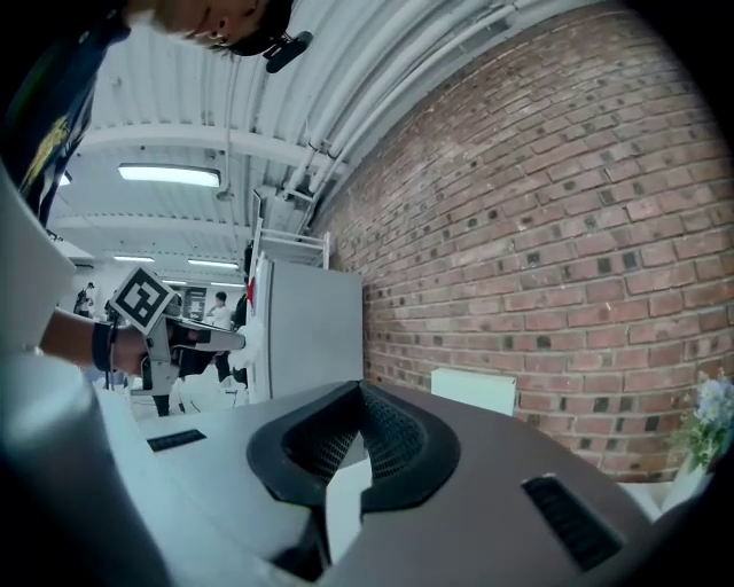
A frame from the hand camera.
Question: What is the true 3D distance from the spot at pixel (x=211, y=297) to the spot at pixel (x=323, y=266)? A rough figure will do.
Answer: 460 cm

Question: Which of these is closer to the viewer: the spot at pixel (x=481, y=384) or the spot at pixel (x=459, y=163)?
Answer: The spot at pixel (x=481, y=384)

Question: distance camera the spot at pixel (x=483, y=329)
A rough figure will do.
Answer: 49 cm

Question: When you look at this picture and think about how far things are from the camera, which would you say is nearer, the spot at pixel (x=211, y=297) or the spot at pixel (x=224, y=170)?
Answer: The spot at pixel (x=224, y=170)

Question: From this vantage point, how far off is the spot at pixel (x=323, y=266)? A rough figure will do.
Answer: 138 cm

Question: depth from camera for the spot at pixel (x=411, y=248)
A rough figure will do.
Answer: 77 cm

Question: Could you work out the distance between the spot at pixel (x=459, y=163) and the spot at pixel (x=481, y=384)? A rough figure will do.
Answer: 80 cm

